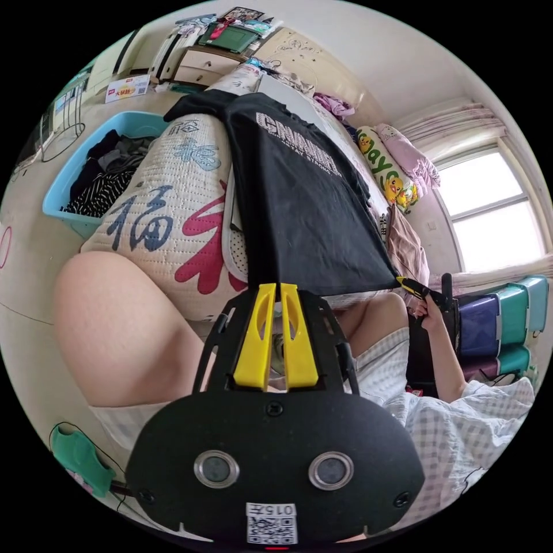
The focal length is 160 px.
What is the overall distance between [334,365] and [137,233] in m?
0.232

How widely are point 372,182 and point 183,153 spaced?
1.405 metres

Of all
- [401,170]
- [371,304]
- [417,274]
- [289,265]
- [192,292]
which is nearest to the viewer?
[192,292]

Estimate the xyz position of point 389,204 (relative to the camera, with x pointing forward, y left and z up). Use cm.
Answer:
(126.9, -110.4, 76.7)

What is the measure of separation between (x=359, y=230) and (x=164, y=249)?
49.7cm

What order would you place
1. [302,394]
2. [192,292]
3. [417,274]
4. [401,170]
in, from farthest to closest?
[401,170], [417,274], [192,292], [302,394]

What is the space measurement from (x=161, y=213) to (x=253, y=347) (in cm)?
19.7

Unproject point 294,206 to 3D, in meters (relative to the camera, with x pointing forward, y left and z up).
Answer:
(0.291, -0.033, 0.145)

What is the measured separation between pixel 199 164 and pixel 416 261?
1.027 m

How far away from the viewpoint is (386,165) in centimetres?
104.6

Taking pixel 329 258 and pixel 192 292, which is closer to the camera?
pixel 192 292

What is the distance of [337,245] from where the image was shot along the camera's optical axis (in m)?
0.346

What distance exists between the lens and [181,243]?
175 millimetres

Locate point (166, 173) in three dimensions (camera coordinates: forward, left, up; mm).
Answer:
(168, 161, 156)

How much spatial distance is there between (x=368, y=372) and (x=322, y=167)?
0.582 metres

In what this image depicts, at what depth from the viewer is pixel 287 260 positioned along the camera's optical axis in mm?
246

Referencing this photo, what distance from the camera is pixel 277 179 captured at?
0.916 feet

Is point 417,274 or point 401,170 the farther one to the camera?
point 401,170

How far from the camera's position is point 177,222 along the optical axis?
0.559 feet

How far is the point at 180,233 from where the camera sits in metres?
0.172

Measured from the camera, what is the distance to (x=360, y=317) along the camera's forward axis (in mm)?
452

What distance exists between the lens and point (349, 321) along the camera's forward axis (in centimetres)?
46.5

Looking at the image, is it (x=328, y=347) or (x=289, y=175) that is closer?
(x=328, y=347)
